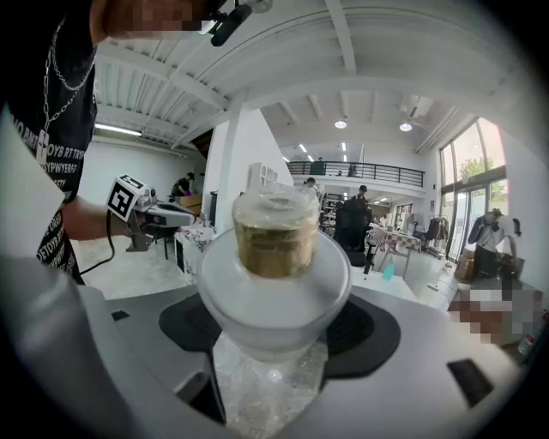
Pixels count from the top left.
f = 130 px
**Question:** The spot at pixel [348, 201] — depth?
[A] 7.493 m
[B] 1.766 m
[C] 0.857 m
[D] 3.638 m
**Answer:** [B] 1.766 m

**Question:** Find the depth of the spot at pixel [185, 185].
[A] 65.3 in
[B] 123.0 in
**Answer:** [B] 123.0 in

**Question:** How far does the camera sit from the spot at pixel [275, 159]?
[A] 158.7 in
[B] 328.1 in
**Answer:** [A] 158.7 in

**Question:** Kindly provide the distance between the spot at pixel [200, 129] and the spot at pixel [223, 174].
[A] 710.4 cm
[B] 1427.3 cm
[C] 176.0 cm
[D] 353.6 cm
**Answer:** [C] 176.0 cm

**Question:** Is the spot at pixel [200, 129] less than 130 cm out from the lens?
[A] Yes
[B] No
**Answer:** [B] No

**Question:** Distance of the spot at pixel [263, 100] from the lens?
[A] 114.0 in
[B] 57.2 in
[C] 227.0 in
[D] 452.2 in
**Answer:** [B] 57.2 in

